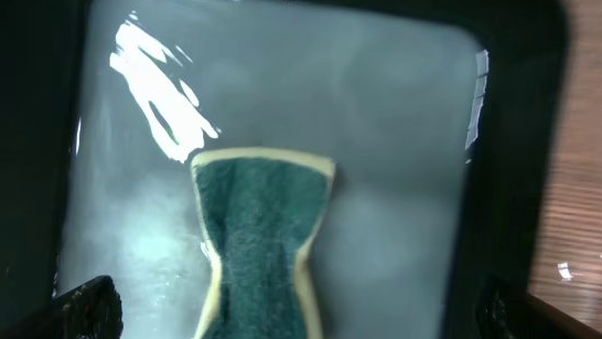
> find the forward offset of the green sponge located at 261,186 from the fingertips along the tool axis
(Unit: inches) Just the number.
1.5
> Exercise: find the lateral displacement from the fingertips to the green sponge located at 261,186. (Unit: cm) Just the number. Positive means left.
+1.2
